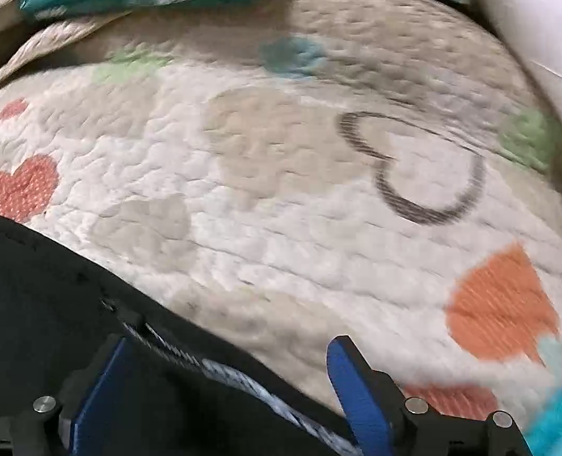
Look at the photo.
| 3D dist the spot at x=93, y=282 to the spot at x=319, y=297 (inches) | 4.3 |
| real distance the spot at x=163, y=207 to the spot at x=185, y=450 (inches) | 4.8 |
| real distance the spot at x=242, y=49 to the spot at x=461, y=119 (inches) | 8.2 |
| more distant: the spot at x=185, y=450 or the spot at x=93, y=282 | spot at x=93, y=282 |
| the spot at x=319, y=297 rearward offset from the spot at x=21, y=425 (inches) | 4.0 |
